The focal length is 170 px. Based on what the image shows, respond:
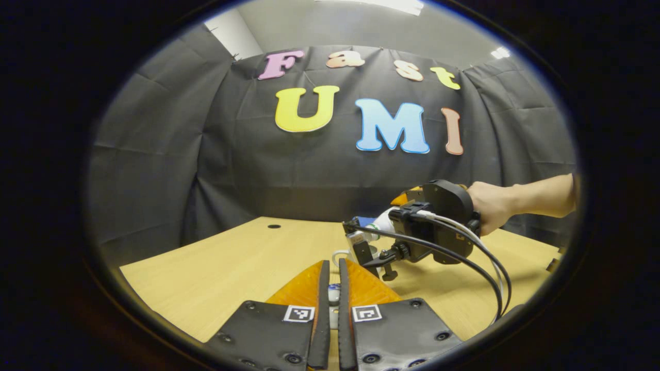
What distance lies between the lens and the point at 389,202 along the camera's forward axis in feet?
2.441

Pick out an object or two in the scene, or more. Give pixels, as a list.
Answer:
- small lid (334,292)

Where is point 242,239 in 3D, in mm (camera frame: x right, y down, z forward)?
(-309, 198, 491)

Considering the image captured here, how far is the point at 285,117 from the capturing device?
0.755 metres

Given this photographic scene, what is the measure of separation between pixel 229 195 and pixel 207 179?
7.54 inches

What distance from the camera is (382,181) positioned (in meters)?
0.734

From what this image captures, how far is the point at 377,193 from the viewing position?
74.3 centimetres

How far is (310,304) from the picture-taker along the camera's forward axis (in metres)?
0.065

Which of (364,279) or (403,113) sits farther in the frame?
(403,113)

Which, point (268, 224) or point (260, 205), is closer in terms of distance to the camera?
point (268, 224)

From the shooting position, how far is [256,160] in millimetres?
760

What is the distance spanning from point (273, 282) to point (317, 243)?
246mm

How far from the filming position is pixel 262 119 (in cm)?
75.8

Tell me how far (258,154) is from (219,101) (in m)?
0.579

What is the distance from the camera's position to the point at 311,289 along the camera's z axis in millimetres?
81

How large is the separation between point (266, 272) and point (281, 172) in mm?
549

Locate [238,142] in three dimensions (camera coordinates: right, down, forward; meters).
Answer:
(-0.497, -0.289, 0.757)
